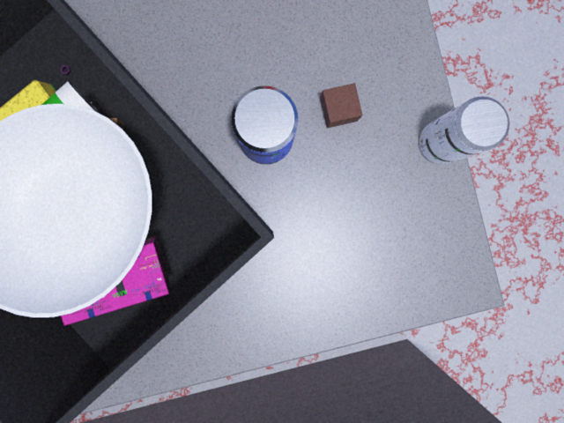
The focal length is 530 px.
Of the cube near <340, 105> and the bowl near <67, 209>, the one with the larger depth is the cube.
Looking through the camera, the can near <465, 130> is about 0.508 metres away.
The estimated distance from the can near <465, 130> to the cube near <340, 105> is 0.151 metres.
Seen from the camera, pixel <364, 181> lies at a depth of 0.640 metres.
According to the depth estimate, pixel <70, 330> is 0.618 metres from the camera.
